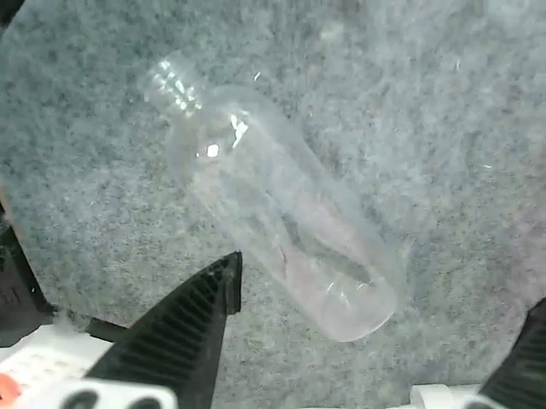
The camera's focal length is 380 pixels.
Q: What is the distance between the camera and the spot at pixel 428,188 in centimetres? Round it.
A: 16
Q: Could you estimate how far the grey felt table cover at 443,102 is from the camera in centimetres? Round it.
A: 14
Q: how much farther is the spot at pixel 81,327 compared to the spot at pixel 37,46
I need it in centimetres. Round it.
A: 5
Q: depth of the spot at pixel 350,172
I need it in centimetres. Round it.
A: 15
Q: What's the camera depth reading for the spot at pixel 455,112 in centimetres? Round it.
A: 14
